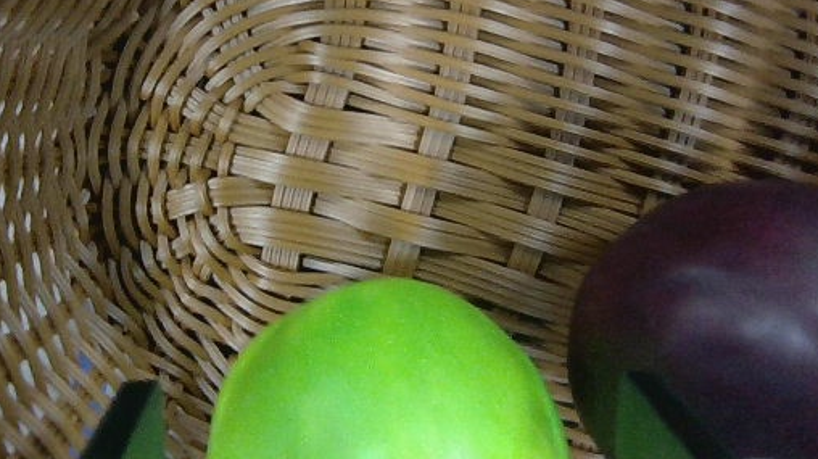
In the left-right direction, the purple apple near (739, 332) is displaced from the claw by 6.9 centimeters to the right.
